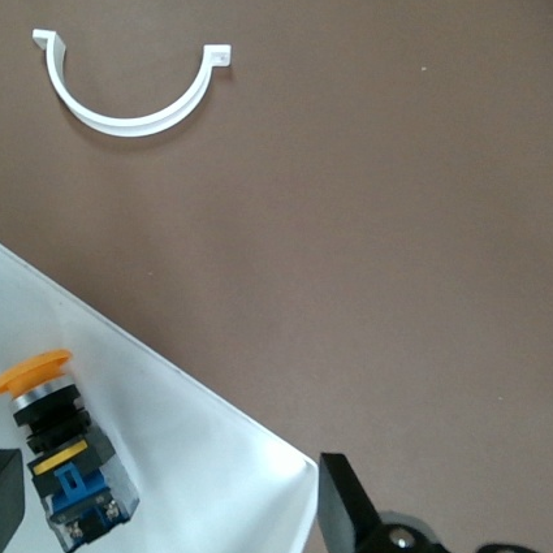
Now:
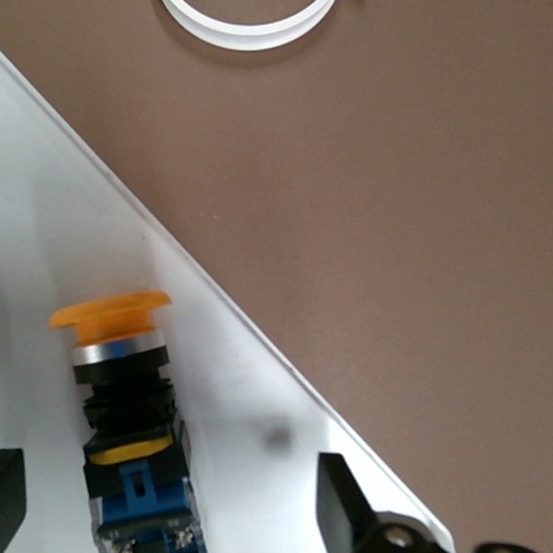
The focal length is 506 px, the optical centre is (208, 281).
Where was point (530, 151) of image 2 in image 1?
[393, 164]
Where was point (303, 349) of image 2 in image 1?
[246, 367]
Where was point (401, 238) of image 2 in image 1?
[306, 257]
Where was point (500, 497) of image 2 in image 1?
[441, 455]
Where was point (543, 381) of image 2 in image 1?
[451, 348]
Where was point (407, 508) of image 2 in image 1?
[298, 459]
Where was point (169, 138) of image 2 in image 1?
[99, 219]
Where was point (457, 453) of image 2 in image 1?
[395, 426]
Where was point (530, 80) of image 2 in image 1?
[378, 108]
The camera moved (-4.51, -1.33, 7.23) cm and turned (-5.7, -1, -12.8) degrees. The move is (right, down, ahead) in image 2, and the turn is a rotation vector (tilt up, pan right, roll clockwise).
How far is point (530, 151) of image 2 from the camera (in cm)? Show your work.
Same point in image 1: (393, 164)
Lens distortion: small
With the camera's turn undone = (393, 164) rotated by (5.7, 1, 12.8) degrees = (435, 156)
Shift in x = 435 − 530 = -95 px
Pixels from centre = 435 − 208 = 227 px
Depth = (focal length × move right − pixels from centre × move ahead) ÷ shift = (506 × (-4.51) − 227 × 7.23) ÷ (-95) = (-2282.06 − 1641.21) ÷ (-95) = -3923.27 ÷ (-95) = 41.3 cm
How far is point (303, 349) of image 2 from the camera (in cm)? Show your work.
Same point in image 1: (246, 367)
Lens distortion: small
With the camera's turn undone = (246, 367) rotated by (5.7, 1, 12.8) degrees = (240, 324)
Shift in x = 240 − 303 = -63 px
Pixels from centre = 240 − 208 = 32 px
Depth = (focal length × move right − pixels from centre × move ahead) ÷ shift = (506 × (-4.51) − 32 × 7.23) ÷ (-63) = (-2282.06 − 231.36) ÷ (-63) = -2513.42 ÷ (-63) = 39.9 cm
